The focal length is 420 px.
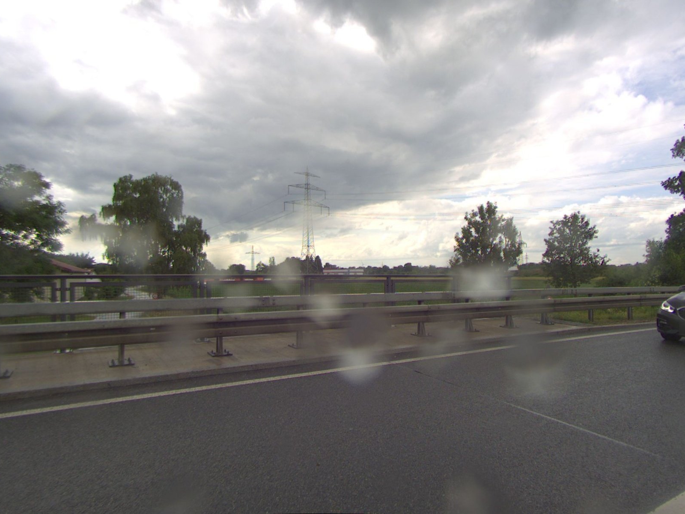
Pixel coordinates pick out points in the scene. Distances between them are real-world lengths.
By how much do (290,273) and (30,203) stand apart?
2035 centimetres

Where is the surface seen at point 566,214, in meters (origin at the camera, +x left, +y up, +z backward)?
(-25.08, 4.51, -48.28)

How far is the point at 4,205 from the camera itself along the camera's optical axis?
18.6 m

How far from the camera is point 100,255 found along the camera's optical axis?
143 ft

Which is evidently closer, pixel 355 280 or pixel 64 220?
pixel 355 280

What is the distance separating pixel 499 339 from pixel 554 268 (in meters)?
44.4

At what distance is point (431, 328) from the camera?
8750mm

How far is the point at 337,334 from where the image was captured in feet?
25.8

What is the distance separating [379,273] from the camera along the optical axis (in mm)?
9114

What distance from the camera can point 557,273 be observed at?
46.1 metres

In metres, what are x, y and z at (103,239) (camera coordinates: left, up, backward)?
(24.52, 1.69, -42.40)

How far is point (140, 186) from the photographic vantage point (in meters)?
43.8

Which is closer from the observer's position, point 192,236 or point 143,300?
point 143,300

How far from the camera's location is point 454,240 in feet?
132

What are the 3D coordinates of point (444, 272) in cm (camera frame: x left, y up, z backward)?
(-240, -36, -1005)

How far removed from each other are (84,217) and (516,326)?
47089mm

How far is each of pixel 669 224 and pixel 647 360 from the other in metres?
72.1

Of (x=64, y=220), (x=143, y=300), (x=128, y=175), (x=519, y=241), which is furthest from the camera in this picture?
(x=128, y=175)

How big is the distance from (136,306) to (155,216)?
143 feet

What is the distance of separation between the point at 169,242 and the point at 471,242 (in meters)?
31.1

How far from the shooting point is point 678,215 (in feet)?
208

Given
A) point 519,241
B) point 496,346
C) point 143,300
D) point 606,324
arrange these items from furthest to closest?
point 519,241, point 606,324, point 496,346, point 143,300

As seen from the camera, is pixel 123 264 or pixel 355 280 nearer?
pixel 355 280
